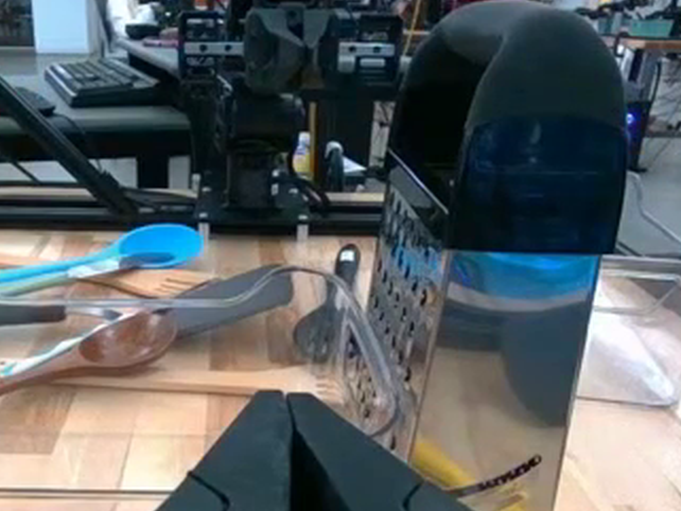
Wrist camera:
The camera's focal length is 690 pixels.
**What depth does the camera see point (622, 191) at?**
around 24.0 cm

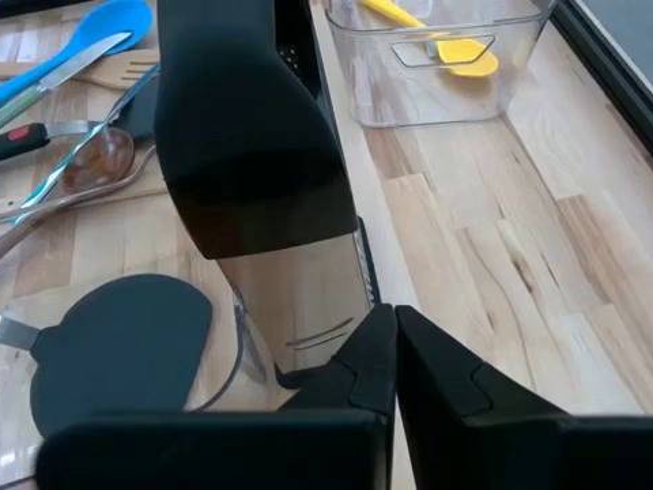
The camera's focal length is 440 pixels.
**What depth does the camera see point (516, 38) at?**
around 31.5 cm

